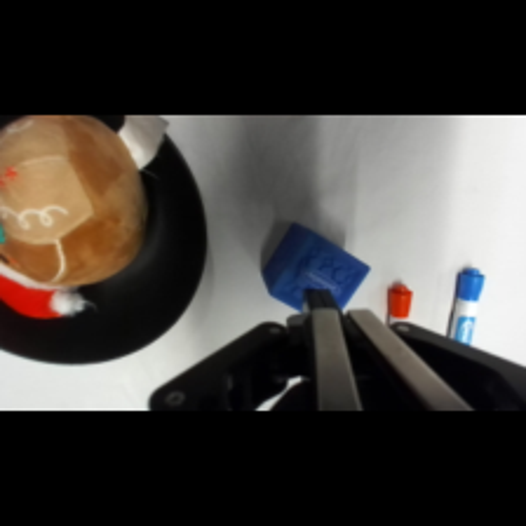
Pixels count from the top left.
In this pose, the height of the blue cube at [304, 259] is 0.052 metres.
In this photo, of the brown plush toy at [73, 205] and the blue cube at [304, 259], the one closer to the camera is the brown plush toy.
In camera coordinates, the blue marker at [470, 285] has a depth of 0.268 metres.
